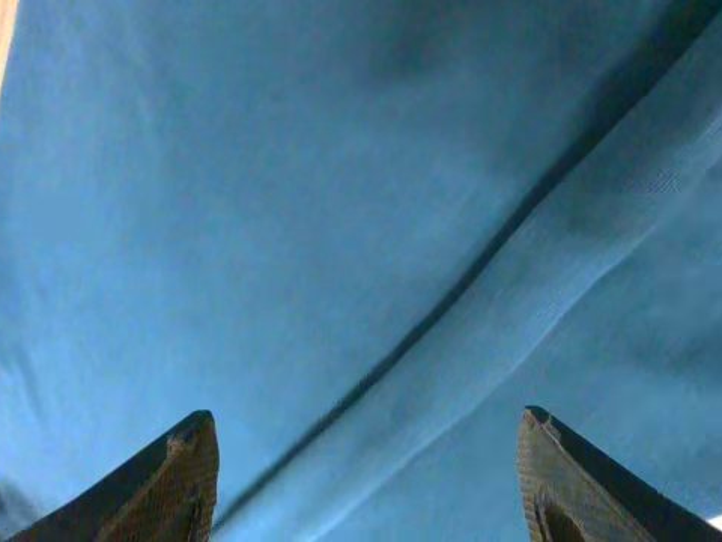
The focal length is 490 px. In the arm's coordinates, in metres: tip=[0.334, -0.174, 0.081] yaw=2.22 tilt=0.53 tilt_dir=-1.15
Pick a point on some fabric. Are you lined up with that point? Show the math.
Fabric: pixel (360, 223)
Where the gripper would land: (493, 302)
Offset right in the picture ≈ -0.054 m
Offset up in the picture ≈ 0.021 m
Picture right, in the arm's axes = (cos(yaw), sin(yaw)) = (cos(2.22), sin(2.22)) = (-0.605, 0.797)
Picture up, in the arm's axes = (-sin(yaw), cos(yaw)) = (-0.797, -0.605)
Move = offset right * picture right + offset up * picture up = -0.054 * (-0.605, 0.797) + 0.021 * (-0.797, -0.605) = (0.016, -0.056) m
Target = tip + move = (0.334, -0.174) + (0.016, -0.056) = (0.350, -0.230) m
Distance to move = sqrt(0.016^2 + (-0.056)^2) = 0.058 m
Lined up (within 0.02 m)? 0.058 >= 0.02, so no
